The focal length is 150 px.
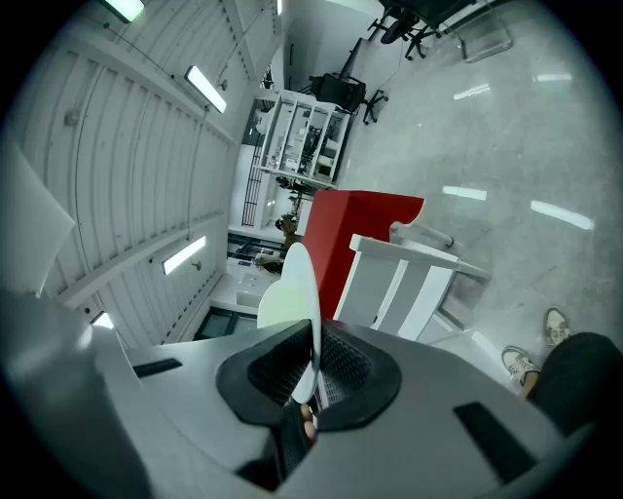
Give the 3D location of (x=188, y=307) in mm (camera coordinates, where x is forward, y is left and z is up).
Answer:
(2418, 2685, -1222)

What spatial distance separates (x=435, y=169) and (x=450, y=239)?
1.748 feet

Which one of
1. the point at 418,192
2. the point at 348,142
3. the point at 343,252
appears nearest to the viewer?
the point at 343,252

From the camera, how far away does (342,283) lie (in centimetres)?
53.1

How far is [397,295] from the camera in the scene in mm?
290

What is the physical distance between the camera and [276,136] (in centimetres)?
271.7

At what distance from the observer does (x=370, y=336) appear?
74mm

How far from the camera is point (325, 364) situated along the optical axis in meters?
0.088

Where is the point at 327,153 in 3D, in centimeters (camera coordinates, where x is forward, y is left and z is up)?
(283.5, -26.3, 207.5)

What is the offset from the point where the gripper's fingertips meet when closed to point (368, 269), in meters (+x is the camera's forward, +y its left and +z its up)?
(0.142, -0.100, 0.018)

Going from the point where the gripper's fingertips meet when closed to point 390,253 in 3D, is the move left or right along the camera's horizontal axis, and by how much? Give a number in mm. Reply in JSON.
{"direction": "right", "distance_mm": 137}

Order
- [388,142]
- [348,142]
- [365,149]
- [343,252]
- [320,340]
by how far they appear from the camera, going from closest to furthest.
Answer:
[320,340] → [343,252] → [388,142] → [365,149] → [348,142]

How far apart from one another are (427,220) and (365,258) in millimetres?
940

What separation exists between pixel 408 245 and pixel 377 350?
631mm

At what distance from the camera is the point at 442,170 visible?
73.3cm

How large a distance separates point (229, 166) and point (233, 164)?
10.4 centimetres

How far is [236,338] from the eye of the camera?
2.64 inches

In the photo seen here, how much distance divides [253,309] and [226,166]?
344.4cm

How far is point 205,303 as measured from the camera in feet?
9.338

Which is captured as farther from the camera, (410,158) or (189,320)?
(189,320)

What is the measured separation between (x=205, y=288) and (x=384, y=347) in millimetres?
4138

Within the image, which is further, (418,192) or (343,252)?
(418,192)

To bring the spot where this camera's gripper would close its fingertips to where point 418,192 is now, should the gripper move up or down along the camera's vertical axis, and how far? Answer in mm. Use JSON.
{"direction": "up", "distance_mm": 490}

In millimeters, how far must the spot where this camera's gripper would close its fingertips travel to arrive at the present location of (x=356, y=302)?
189

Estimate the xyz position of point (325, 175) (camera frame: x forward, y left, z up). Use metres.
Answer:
(2.936, -0.218, 1.573)

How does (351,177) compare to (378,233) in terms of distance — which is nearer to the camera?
(378,233)

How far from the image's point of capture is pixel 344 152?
9.041 ft
